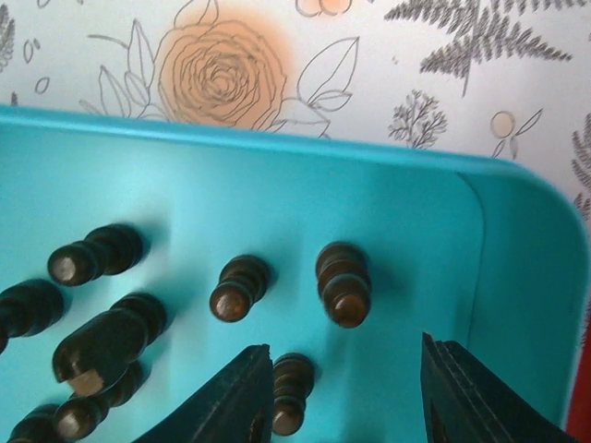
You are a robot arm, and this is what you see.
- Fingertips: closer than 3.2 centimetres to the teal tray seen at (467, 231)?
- no
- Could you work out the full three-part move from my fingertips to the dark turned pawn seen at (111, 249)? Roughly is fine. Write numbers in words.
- seven centimetres left / two centimetres up / three centimetres forward
